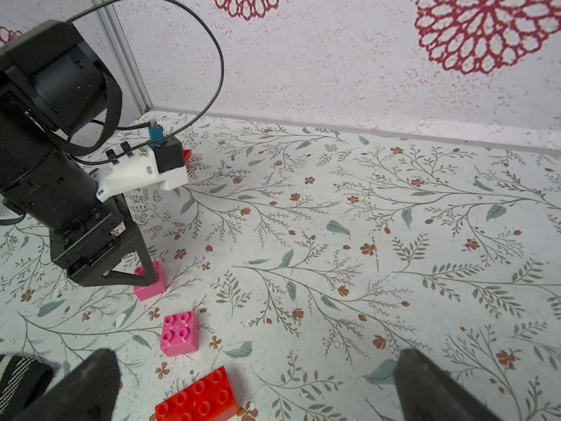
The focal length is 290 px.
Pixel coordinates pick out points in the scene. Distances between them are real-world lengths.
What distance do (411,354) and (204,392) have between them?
0.212 m

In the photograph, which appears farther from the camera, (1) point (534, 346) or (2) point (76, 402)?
(1) point (534, 346)

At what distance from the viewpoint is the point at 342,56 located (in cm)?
50.8

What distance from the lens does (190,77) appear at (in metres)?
0.668

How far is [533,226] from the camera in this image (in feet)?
1.137

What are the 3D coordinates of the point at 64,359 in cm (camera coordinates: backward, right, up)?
(-30.1, -23.2, -14.9)

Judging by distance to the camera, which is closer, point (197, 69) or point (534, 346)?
point (534, 346)

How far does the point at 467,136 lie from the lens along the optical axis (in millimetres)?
498

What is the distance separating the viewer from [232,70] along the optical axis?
2.009 feet

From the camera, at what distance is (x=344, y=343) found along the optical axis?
28.2cm

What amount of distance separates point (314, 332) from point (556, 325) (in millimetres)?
205

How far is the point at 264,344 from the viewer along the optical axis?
29.0cm

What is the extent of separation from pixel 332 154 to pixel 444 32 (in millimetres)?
220

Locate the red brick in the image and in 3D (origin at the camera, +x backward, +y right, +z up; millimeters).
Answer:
(197, 408), at (-240, -69, -151)

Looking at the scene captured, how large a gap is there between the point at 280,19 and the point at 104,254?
0.462 m

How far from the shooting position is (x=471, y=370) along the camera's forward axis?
0.258 metres

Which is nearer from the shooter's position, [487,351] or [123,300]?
[487,351]

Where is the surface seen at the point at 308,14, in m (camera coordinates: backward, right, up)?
(-0.488, 0.046, 0.307)
